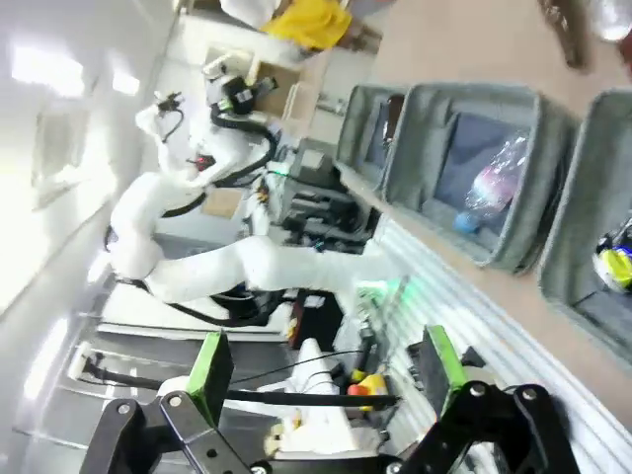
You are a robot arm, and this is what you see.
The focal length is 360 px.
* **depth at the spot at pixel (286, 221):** 238 cm
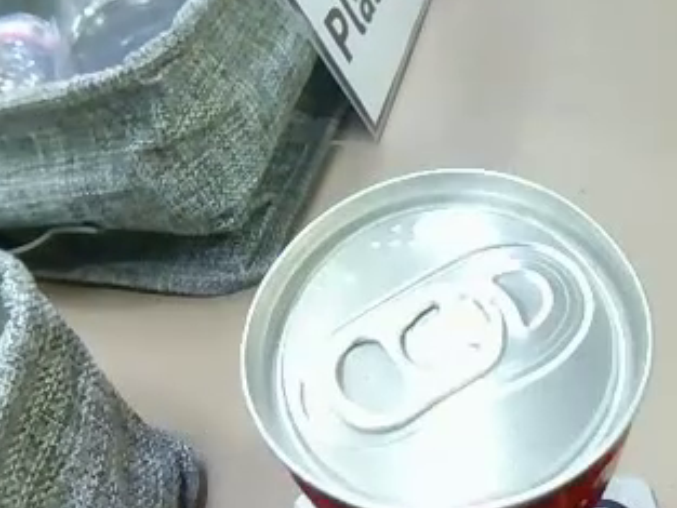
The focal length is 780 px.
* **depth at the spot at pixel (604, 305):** 8 cm
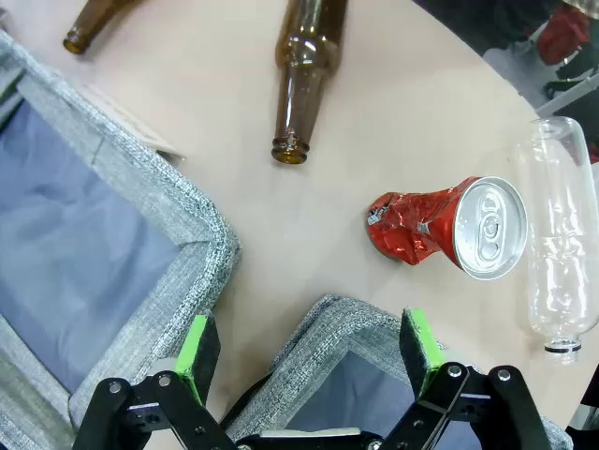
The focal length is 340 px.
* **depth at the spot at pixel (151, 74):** 26 cm
